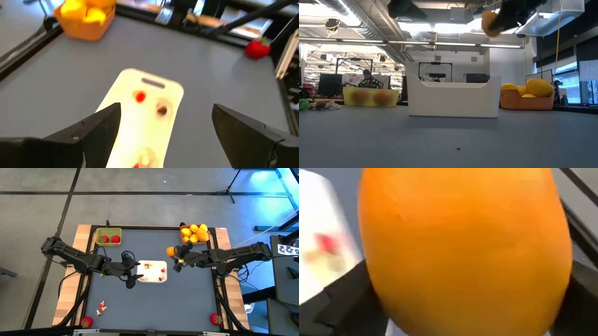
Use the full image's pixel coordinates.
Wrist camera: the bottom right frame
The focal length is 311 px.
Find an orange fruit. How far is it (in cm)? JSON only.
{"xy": [466, 224], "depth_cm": 6.7}
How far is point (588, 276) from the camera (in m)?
0.08
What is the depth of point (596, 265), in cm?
41.7
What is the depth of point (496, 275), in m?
0.07
